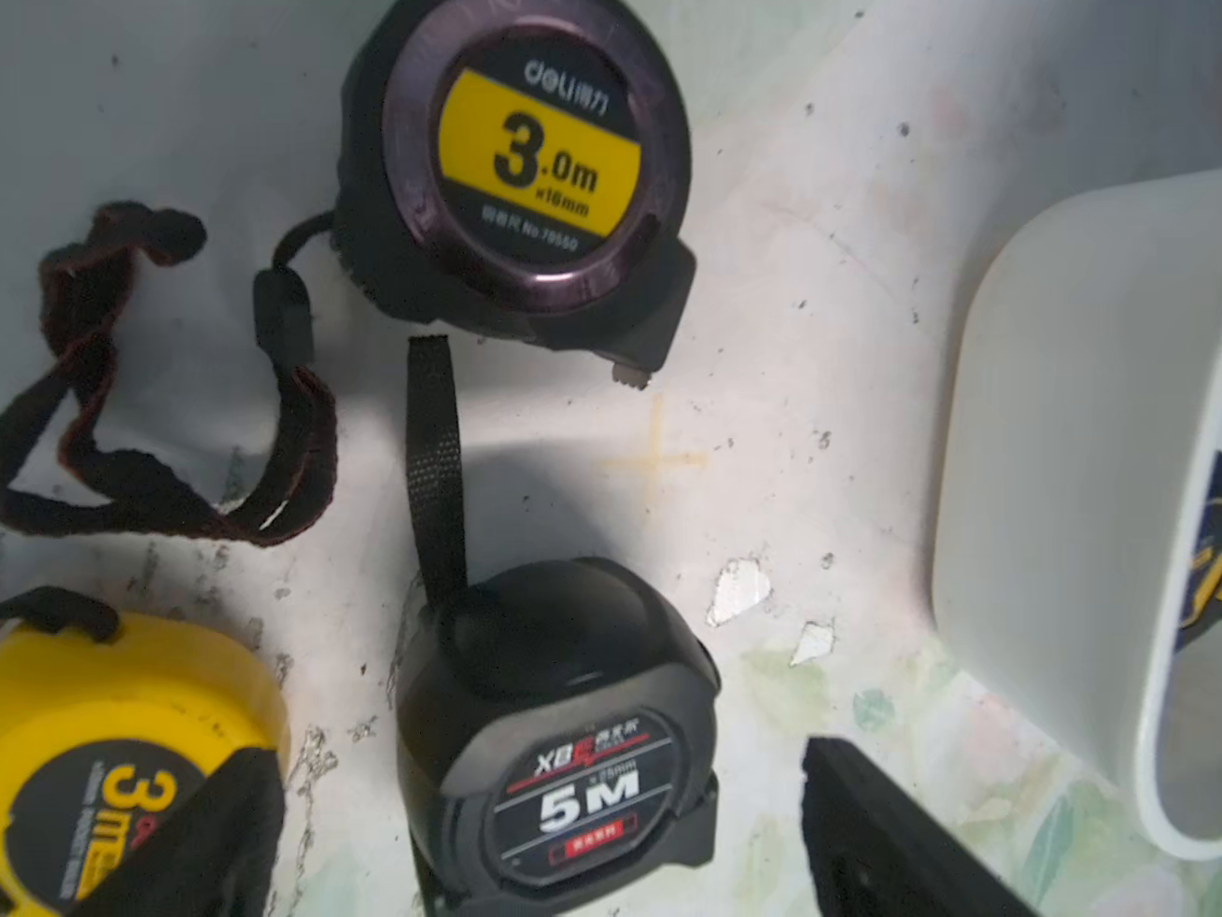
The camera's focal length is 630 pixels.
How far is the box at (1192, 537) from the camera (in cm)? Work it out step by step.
Actual size ≈ 15.4 cm
Endpoints: (1192, 173), (1192, 860)
Size in pixels = 860 - 173 = 687 px
Depth = focal length × actual size / size in pixels = 630 × 15.4 / 687 = 14.1 cm
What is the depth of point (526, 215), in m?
0.100
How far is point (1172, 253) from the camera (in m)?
0.129
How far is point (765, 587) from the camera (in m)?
0.179
